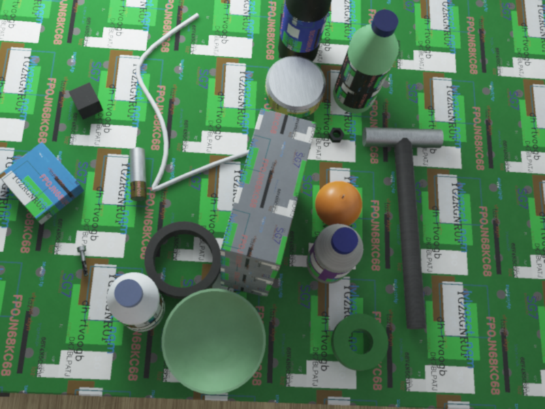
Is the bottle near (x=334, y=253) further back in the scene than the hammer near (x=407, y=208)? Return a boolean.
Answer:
False
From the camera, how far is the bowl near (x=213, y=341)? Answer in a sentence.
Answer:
Relative to the camera, the bowl near (x=213, y=341) sits at a depth of 31.5 in.
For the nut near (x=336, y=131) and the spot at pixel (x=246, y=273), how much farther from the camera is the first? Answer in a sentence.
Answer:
The difference in camera distance, the nut near (x=336, y=131) minus the spot at pixel (x=246, y=273), is 7.5 in.
